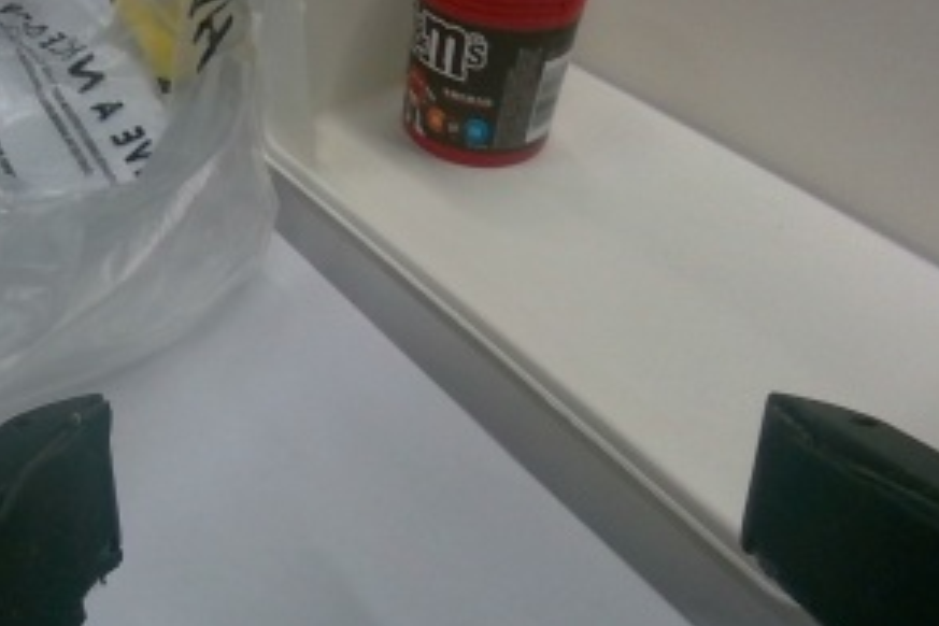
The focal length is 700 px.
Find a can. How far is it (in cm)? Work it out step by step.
Location: (488, 72)
Endpoints: (408, 82), (563, 82)
Size in pixels = 563 - 408 = 155 px
Actual size ~ 6.0 cm
Depth = focal length * actual size / size in pixels = 700 * 6.0 / 155 = 27.1 cm
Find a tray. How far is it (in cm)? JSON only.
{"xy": [688, 272], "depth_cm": 26.1}
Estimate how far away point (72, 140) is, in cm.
28.5
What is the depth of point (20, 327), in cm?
17.9
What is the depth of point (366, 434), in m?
0.21
